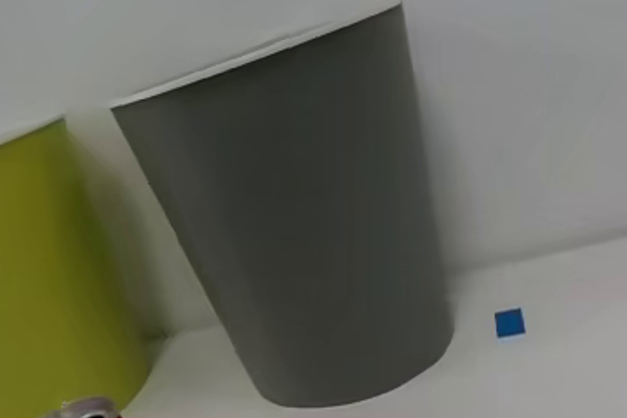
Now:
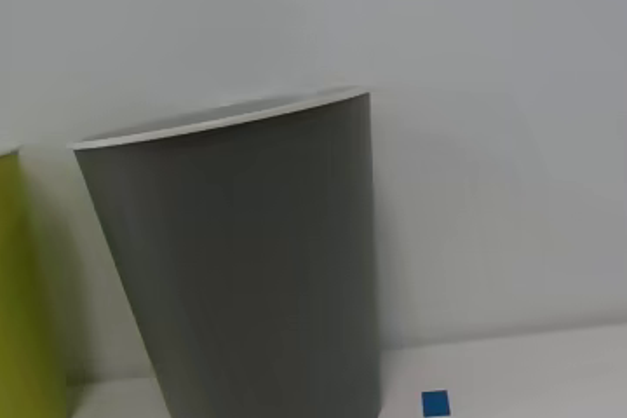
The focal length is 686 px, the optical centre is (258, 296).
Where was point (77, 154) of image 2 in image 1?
[114, 112]
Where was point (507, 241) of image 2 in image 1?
[576, 144]
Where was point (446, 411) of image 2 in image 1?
[521, 330]
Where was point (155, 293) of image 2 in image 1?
[208, 241]
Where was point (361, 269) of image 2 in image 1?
[414, 192]
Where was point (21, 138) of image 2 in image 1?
[65, 106]
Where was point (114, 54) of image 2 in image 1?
[144, 6]
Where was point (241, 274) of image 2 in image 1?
[288, 212]
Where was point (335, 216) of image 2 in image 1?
[379, 141]
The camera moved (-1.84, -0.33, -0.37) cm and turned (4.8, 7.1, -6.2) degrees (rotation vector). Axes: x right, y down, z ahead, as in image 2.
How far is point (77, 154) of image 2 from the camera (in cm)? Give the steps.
Same point in image 1: (114, 112)
Lens distortion: small
Corrected for the turn = (114, 112) rotated by (-4.8, -7.1, 6.2) degrees = (45, 148)
Shift in x = 45 − 77 = -32 px
Pixels from centre = 45 − 258 = -213 px
Depth = (focal length × move right − pixels from centre × move ahead) ÷ shift = (686 × (-1.84) − (-213) × (-0.37)) ÷ (-32) = (-1262.24 − 78.81) ÷ (-32) = -1341.05 ÷ (-32) = 41.9 cm
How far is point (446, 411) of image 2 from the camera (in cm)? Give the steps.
Same point in image 1: (521, 330)
Lens distortion: small
Corrected for the turn = (521, 330) rotated by (-4.8, -7.1, 6.2) degrees = (421, 409)
Shift in x = 421 − 446 = -25 px
Pixels from centre = 421 − 258 = 163 px
Depth = (focal length × move right − pixels from centre × move ahead) ÷ shift = (686 × (-1.84) − 163 × (-0.37)) ÷ (-25) = (-1262.24 − (-60.31)) ÷ (-25) = -1201.93 ÷ (-25) = 48.1 cm
